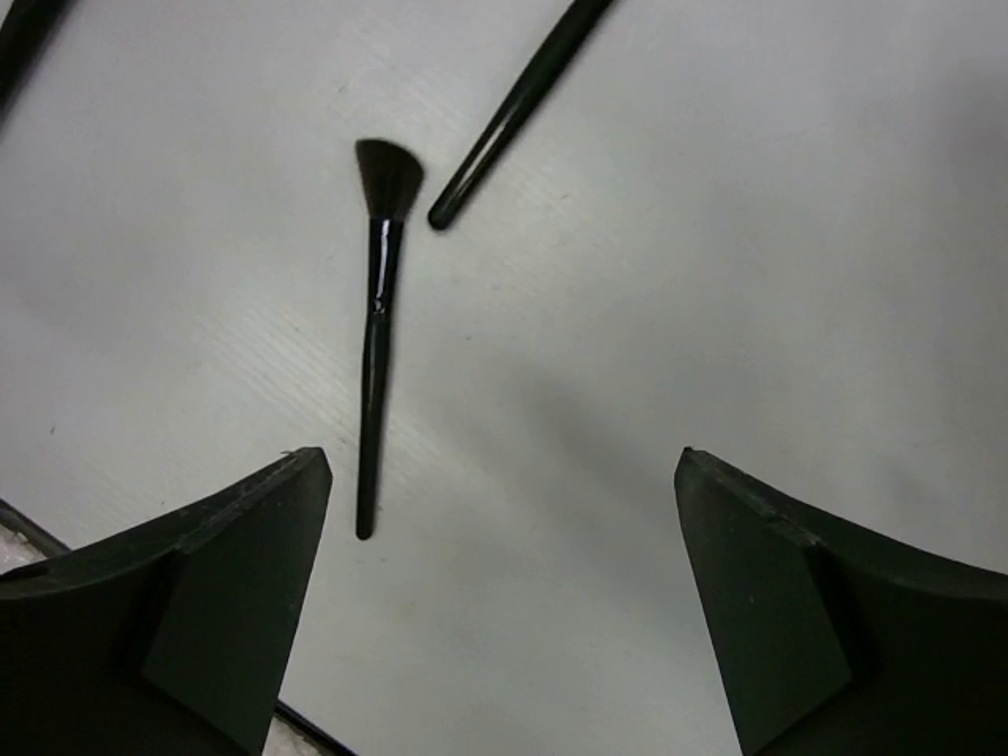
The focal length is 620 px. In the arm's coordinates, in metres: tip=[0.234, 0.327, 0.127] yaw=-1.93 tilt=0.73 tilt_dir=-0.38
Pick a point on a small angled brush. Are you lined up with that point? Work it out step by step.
Small angled brush: pixel (375, 347)
Spot straight below the gripper: (496, 387)
Error right in the picture ≈ -0.052 m
Error up in the picture ≈ 0.019 m
Picture right, in the arm's axes = (cos(yaw), sin(yaw)) = (cos(-1.93), sin(-1.93)) = (-0.352, -0.936)
Picture up, in the arm's axes = (-sin(yaw), cos(yaw)) = (0.936, -0.352)
Move = error right × picture right + error up × picture up = -0.052 × (-0.352, -0.936) + 0.019 × (0.936, -0.352) = (0.036, 0.042) m
New position = tip + move = (0.234, 0.327) + (0.036, 0.042) = (0.270, 0.369) m
Length of the move = √(0.036² + 0.042²) = 0.055 m
Lined up (within 0.02 m)? 0.055 ≥ 0.02, so no
